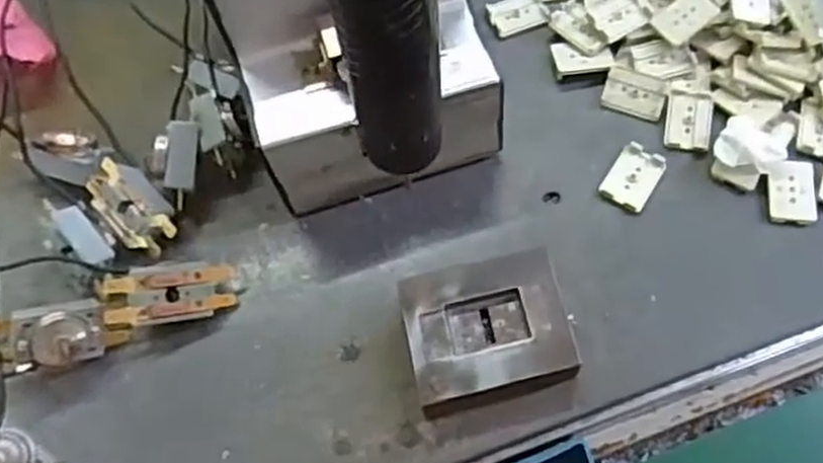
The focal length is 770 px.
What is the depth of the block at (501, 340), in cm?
39.6
